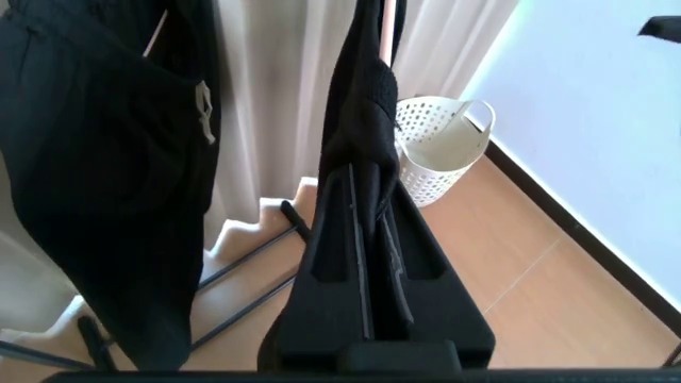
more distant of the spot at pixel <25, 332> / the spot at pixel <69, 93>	the spot at pixel <25, 332>
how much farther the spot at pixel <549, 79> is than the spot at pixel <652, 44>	0.3 m
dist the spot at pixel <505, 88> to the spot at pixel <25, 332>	1.9 m
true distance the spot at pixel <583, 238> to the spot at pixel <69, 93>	1.8 m
